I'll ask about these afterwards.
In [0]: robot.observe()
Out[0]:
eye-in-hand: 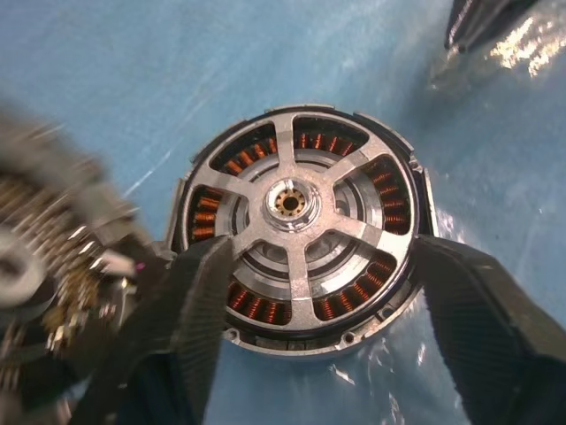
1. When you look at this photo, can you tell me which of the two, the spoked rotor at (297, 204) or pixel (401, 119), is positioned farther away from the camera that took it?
pixel (401, 119)
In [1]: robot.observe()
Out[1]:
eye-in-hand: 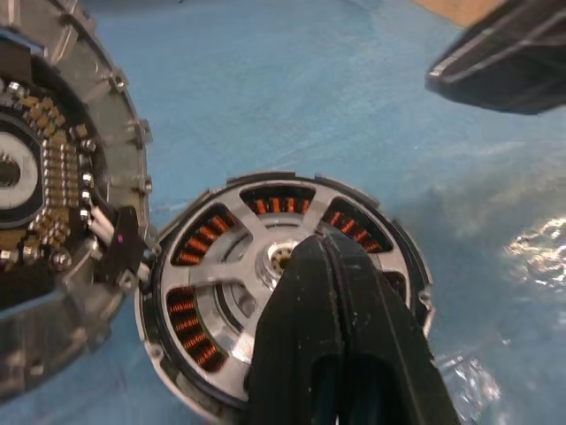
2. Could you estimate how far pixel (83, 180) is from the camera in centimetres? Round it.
approx. 8 cm
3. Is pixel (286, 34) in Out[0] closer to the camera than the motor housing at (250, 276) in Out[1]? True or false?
false
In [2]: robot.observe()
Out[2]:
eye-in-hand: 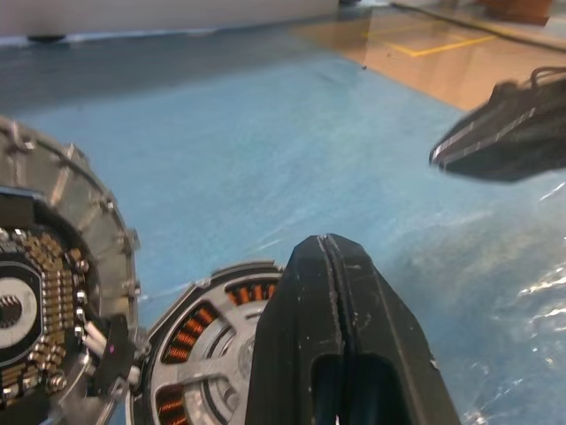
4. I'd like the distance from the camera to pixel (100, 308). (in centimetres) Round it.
approx. 9 cm
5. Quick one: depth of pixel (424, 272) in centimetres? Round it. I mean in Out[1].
approx. 11 cm
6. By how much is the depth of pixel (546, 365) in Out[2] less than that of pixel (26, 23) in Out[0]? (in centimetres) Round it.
8 cm
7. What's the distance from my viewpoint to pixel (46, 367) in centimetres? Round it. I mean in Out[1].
approx. 7 cm
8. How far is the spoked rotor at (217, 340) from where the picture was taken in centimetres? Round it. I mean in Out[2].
approx. 13 cm
